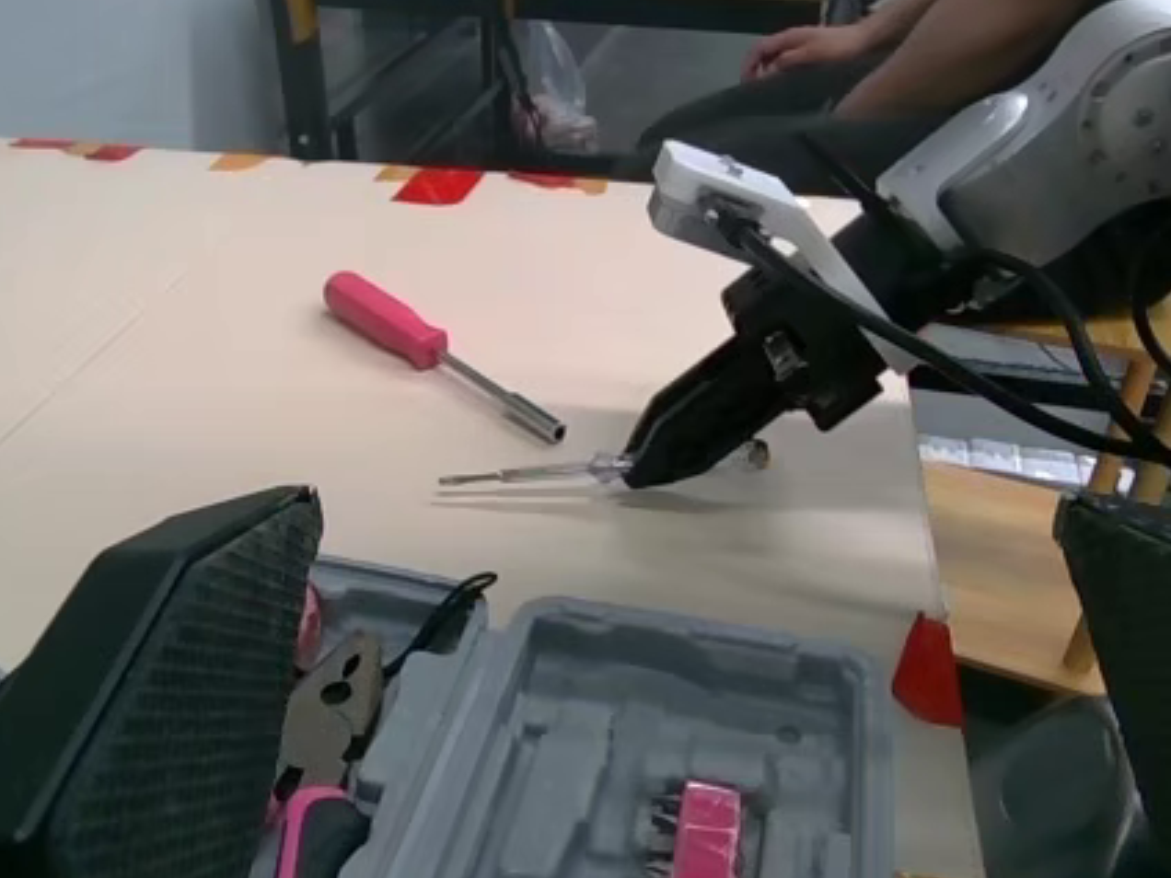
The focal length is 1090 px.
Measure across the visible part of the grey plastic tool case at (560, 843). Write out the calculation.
Physical span ≈ 14.1 cm
Edges: (368, 843), (890, 843)
Span in pixels = 890 - 368 = 522 px
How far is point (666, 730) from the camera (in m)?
0.33
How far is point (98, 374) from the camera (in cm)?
50.4
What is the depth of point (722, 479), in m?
0.45
